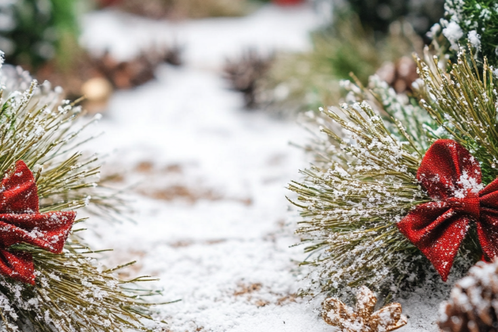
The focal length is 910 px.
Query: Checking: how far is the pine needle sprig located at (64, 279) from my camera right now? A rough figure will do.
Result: Roughly 45 cm from the viewpoint.
